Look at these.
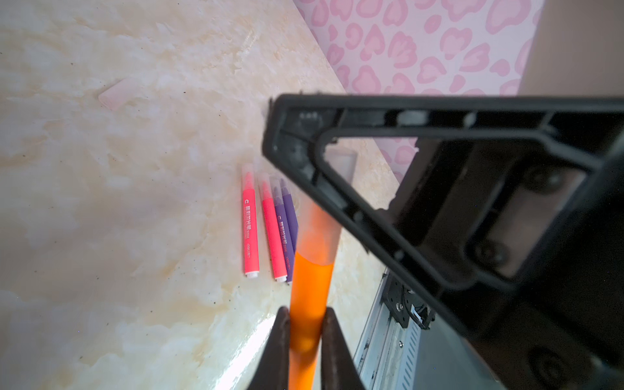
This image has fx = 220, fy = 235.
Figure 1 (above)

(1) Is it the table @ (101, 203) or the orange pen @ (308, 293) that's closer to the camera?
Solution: the orange pen
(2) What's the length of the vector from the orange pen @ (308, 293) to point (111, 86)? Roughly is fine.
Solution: 28 centimeters
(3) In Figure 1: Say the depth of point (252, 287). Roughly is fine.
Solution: 24 centimeters
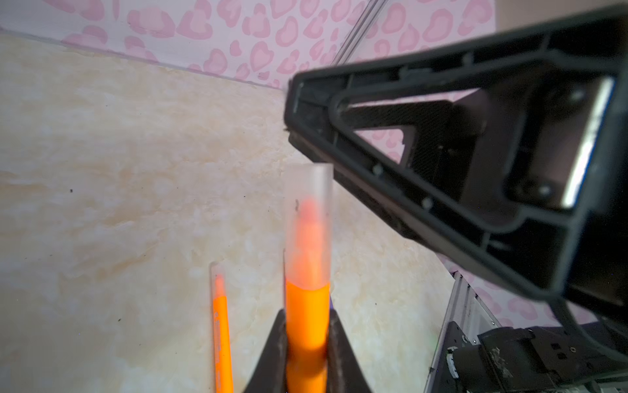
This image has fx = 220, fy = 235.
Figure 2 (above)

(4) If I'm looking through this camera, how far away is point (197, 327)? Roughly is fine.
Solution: 24 centimeters
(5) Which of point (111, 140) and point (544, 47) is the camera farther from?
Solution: point (111, 140)
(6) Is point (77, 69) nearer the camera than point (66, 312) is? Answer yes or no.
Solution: no
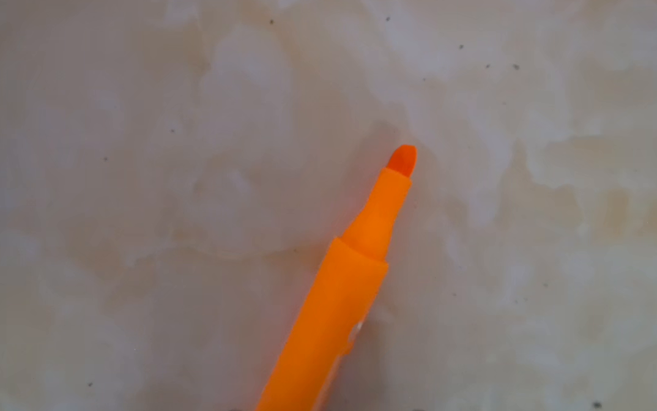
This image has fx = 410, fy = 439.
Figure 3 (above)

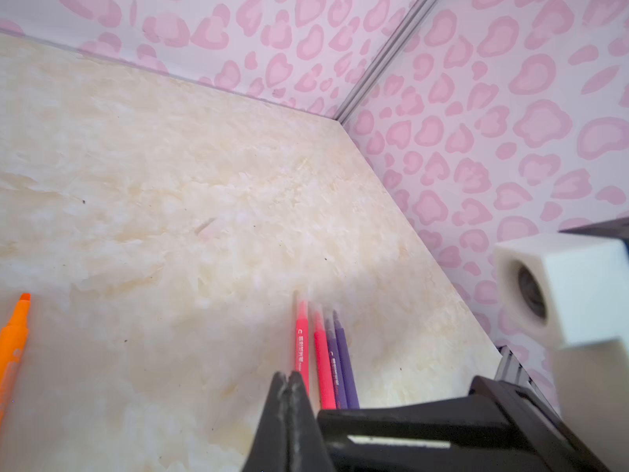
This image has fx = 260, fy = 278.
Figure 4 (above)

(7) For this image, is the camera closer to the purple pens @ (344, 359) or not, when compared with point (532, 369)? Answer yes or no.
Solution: yes
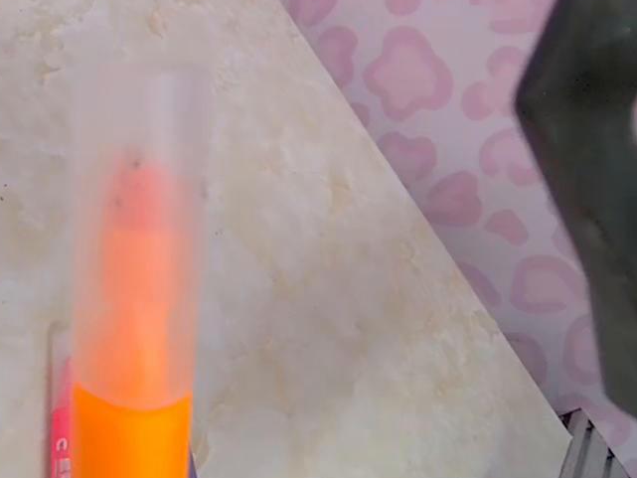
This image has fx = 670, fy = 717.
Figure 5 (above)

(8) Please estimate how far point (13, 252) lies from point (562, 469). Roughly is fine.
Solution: 53 centimeters
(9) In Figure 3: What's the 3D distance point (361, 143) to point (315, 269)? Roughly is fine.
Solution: 3 centimeters
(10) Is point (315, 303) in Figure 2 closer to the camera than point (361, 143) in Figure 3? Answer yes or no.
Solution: yes
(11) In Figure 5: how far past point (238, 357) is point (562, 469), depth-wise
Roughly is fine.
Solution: 26 centimeters
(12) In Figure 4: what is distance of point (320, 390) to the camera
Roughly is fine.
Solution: 31 centimeters
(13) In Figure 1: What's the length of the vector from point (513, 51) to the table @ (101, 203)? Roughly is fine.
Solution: 76 centimeters
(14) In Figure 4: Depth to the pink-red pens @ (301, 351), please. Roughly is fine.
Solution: 31 centimeters
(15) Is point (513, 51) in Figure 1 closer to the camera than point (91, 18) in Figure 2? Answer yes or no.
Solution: no
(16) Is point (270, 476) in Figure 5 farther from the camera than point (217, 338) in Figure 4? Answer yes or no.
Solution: yes
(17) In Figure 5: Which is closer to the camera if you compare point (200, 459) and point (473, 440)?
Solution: point (200, 459)
